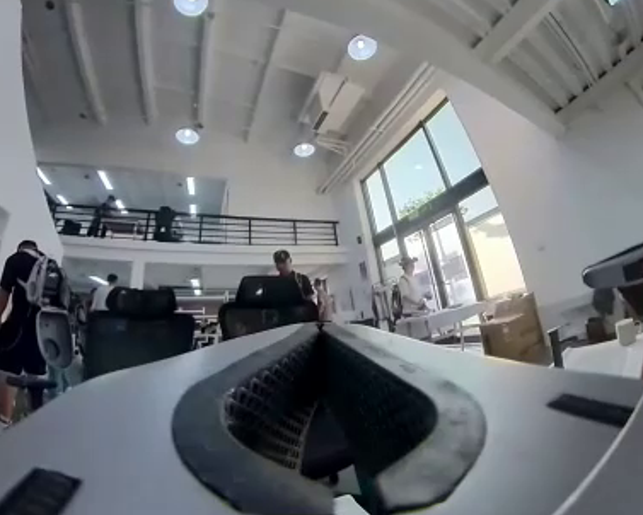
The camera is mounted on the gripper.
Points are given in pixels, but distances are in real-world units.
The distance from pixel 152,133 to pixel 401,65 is 6.49 m.
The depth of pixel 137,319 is 1.12 m.
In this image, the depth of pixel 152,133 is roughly 5.58 m.
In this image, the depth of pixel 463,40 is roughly 1.41 m.
